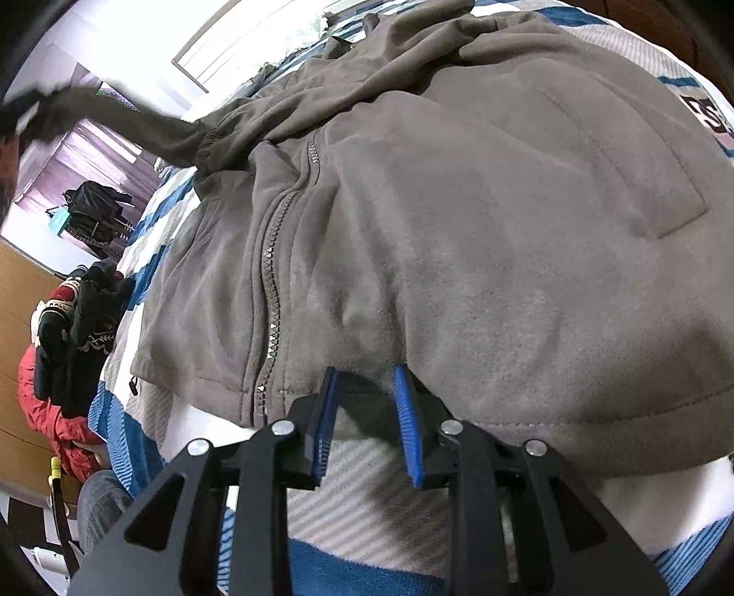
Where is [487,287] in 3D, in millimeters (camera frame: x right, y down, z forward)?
(42, -7, 93)

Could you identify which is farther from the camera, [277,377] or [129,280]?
[129,280]

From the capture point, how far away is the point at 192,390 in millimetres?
151

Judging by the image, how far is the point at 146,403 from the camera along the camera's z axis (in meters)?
0.208

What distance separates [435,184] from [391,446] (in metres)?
0.117

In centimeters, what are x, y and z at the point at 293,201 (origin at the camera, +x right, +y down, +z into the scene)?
(-4.3, -6.2, 15.2)

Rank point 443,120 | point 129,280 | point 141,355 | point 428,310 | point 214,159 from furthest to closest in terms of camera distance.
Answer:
point 129,280 → point 214,159 → point 141,355 → point 443,120 → point 428,310

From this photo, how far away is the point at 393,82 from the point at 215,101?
3.662 ft

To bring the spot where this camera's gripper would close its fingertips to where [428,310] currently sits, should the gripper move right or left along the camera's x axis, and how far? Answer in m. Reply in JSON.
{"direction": "right", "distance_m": 0.021}

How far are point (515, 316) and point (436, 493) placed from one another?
2.95 inches

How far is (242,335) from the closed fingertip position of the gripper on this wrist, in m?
0.071

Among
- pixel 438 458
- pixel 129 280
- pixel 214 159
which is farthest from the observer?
pixel 129 280

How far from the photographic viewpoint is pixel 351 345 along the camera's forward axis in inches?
4.42

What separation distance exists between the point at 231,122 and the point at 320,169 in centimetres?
24.5

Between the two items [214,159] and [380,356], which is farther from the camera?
[214,159]

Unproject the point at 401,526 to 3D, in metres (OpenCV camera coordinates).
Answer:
(0.014, 0.090, 0.091)

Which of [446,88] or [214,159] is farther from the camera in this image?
[214,159]

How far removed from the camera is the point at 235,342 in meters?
0.139

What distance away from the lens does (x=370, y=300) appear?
0.376ft

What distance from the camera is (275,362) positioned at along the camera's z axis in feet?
0.418

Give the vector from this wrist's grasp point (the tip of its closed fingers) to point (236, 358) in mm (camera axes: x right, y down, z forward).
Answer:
(-69, -10, 6)

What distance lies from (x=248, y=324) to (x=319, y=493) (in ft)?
0.302

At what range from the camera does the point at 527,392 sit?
76 millimetres

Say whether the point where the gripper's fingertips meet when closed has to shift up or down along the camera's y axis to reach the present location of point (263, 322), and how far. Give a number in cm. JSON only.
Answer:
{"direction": "up", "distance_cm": 2.9}

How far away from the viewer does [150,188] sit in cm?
305.6

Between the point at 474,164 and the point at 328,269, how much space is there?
3.36 inches

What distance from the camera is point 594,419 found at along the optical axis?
0.064 meters
